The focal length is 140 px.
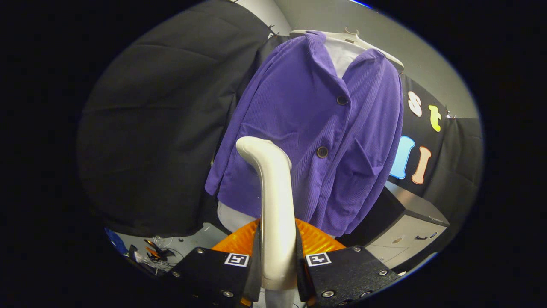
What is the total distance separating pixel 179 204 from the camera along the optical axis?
687mm

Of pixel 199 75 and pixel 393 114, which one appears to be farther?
pixel 199 75

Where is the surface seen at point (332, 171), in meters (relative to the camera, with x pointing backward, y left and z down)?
(-0.233, -0.096, 0.024)

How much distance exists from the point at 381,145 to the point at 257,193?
28.8 cm

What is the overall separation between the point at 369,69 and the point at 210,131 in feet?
2.560

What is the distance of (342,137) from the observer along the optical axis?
0.735ft

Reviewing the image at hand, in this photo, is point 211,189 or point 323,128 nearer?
point 323,128

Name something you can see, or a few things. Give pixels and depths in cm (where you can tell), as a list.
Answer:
- purple corduroy jacket (308, 128): 24.9 cm
- pale grey cabinet (406, 235)
- pale white garment (342, 55)
- white plastic hanger (354, 39)
- translucent orange ribbed dome (316, 241): 8.8 cm
- garment steamer (273, 200): 11.8 cm

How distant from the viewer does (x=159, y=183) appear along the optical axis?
564 mm

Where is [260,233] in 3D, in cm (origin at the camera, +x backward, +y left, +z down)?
(-10.4, 1.5, 7.2)

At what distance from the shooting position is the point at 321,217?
241mm

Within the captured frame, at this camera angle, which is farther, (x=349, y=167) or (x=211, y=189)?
(x=211, y=189)

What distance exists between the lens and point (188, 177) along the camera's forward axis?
699 mm

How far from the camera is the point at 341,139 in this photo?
22.5 centimetres

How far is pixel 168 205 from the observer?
626mm

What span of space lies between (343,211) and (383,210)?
0.521 feet

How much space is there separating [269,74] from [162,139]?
0.637 metres

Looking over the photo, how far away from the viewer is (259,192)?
0.280 metres
